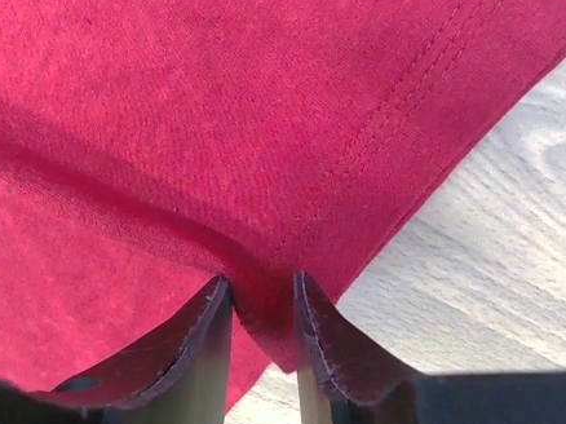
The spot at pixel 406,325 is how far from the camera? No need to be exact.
Approximately 171 millimetres
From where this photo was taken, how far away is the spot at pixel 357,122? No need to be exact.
Approximately 136 millimetres
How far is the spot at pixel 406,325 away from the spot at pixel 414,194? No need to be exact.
Approximately 50 millimetres
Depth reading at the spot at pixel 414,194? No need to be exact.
Approximately 144 millimetres
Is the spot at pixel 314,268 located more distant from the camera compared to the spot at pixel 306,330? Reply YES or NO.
YES
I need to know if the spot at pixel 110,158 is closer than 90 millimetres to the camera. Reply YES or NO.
NO
